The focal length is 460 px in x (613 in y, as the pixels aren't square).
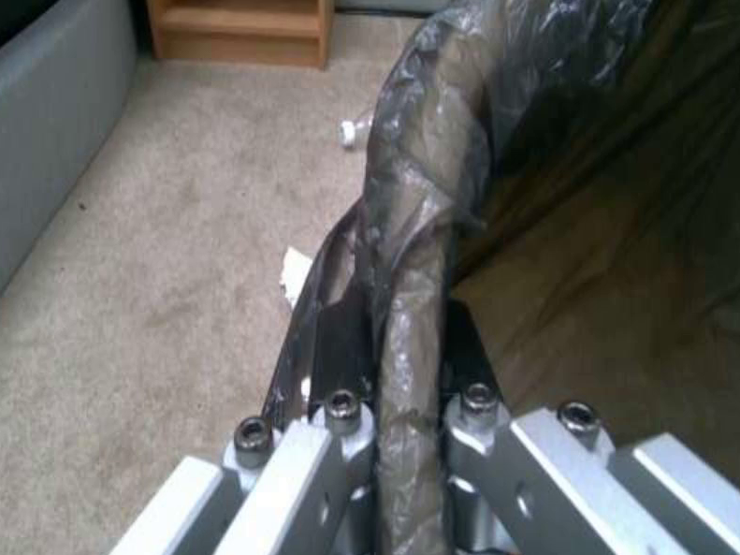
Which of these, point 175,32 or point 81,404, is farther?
point 175,32

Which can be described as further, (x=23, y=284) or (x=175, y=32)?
(x=175, y=32)

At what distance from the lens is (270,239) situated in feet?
2.282

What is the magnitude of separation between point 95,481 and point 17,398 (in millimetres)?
135

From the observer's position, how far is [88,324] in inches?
22.45

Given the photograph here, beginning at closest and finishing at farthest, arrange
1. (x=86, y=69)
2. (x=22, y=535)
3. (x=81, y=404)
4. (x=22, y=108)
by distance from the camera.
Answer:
(x=22, y=535) < (x=81, y=404) < (x=22, y=108) < (x=86, y=69)

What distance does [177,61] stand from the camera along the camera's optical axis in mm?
1027

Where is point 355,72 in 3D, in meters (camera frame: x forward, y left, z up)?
(1.059, 0.031, 0.349)

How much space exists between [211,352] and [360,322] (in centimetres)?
47.8

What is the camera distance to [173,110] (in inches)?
35.22

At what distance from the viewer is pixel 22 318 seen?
22.26 inches

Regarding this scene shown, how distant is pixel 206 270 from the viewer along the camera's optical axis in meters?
0.646

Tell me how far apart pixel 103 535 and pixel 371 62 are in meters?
0.916

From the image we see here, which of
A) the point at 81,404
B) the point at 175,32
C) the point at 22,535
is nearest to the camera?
the point at 22,535

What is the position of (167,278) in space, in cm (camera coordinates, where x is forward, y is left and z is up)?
(63.0, 27.9, -0.1)

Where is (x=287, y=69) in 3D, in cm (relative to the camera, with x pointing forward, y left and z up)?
(105.3, 18.7, 35.5)

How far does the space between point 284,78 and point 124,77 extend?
12.81 inches

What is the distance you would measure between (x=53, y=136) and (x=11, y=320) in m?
0.220

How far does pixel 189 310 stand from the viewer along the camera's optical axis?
60.1cm

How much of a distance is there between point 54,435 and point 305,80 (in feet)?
2.412

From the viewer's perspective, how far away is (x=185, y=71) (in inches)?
39.32

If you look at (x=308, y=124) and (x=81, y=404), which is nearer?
(x=81, y=404)

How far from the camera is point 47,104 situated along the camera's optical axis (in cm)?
64.2
